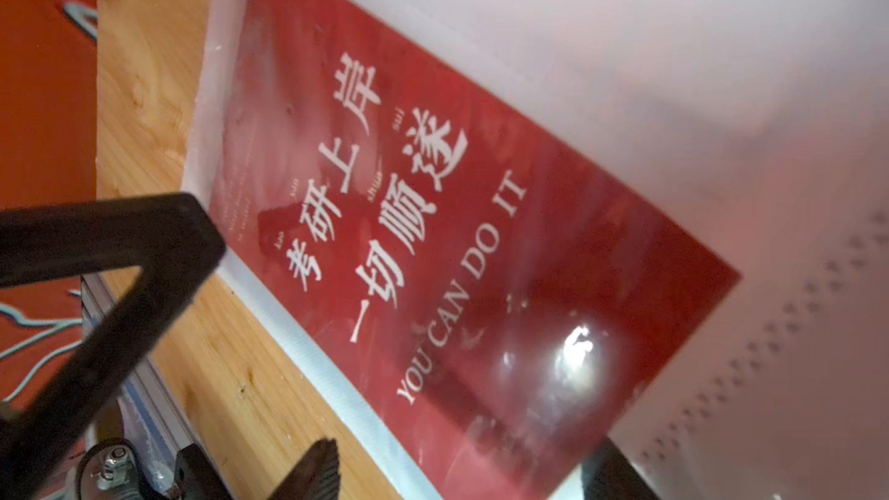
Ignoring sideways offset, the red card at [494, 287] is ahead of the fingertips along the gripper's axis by 2.8 cm.
